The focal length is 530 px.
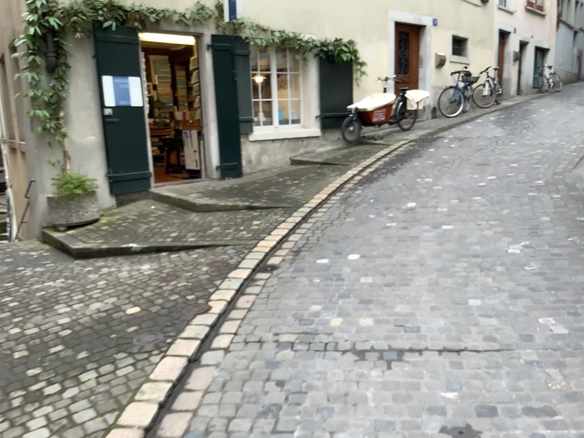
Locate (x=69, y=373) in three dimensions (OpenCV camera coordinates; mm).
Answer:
(-1249, 866, 2957)

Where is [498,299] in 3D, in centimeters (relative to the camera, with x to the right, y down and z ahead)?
(136, 53, 355)

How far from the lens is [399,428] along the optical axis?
92.7 inches

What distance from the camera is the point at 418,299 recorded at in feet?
12.0

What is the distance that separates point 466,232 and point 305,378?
2727mm

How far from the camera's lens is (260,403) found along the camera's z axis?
2.62 metres

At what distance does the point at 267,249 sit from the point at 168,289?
1.16 meters

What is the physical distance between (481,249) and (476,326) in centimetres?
140

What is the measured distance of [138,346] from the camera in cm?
321

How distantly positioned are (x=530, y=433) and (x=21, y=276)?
4.29 m

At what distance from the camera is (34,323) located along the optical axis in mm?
3673

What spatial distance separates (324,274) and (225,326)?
3.59 feet

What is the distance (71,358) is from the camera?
10.3 feet

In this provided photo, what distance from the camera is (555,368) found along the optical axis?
273 centimetres

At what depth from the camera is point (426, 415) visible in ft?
7.95

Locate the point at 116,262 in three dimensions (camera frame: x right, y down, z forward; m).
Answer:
(-1.64, 0.40, 4.95)

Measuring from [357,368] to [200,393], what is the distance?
0.84 metres

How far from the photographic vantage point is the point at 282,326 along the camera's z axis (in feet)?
11.3
